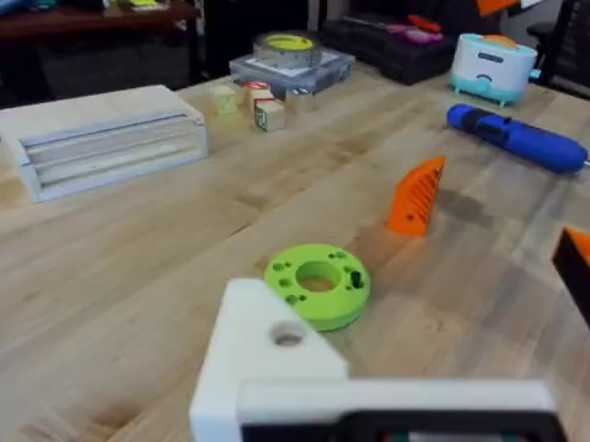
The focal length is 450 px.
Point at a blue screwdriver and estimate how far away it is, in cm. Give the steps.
Pixel: (546, 147)
Opposite edges: (516, 154), (528, 125)
Apparent size = sqrt((528 - 516)^2 + (154 - 125)^2) = 31 px
Real size ≈ 4.1 cm
Distance from the camera = focal length * real size / apparent size = 450 * 4.1 / 31 = 59.5 cm
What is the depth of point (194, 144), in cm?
52.9
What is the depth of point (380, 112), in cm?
71.0
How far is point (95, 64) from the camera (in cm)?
289.9
